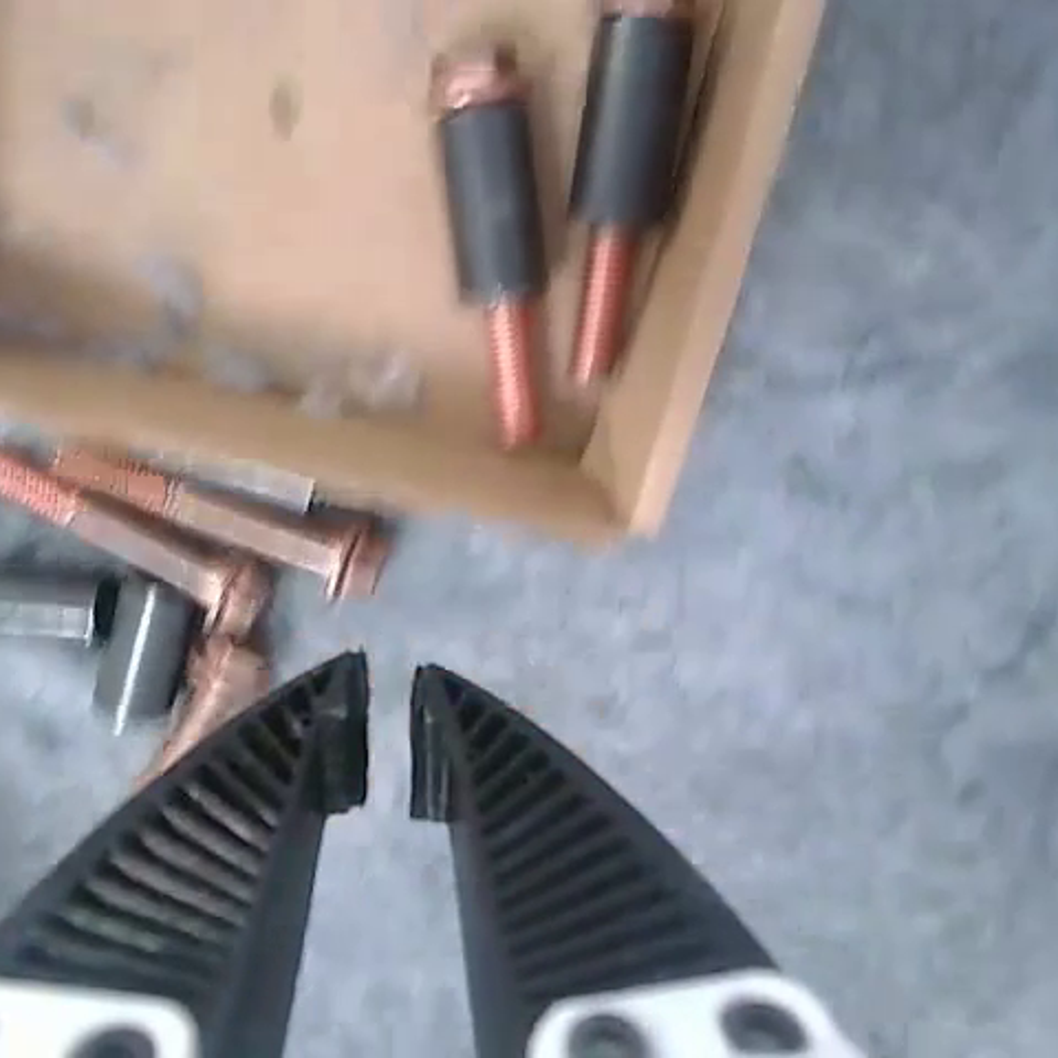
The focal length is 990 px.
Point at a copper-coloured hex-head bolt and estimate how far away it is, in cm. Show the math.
Position in the image: (340, 549)
Opposite edges: (111, 497), (383, 565)
Size in pixels = sqrt((383 - 111)^2 + (565 - 497)^2) = 280 px
True size: about 6.1 cm
Depth = focal length * true size / size in pixels = 990 * 6.1 / 280 = 21.6 cm
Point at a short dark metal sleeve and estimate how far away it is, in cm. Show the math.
Position in the image: (486, 144)
Opposite edges: (480, 104), (506, 297)
Size in pixels = sqrt((506 - 480)^2 + (297 - 104)^2) = 195 px
True size: about 3.5 cm
Depth = focal length * true size / size in pixels = 990 * 3.5 / 195 = 17.8 cm
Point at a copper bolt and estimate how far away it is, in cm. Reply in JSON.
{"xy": [228, 677], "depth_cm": 21.8}
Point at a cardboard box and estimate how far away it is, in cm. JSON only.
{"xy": [247, 142], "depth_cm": 19.4}
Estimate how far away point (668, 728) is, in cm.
22.7
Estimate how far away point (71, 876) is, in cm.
8.8
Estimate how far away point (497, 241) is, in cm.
19.1
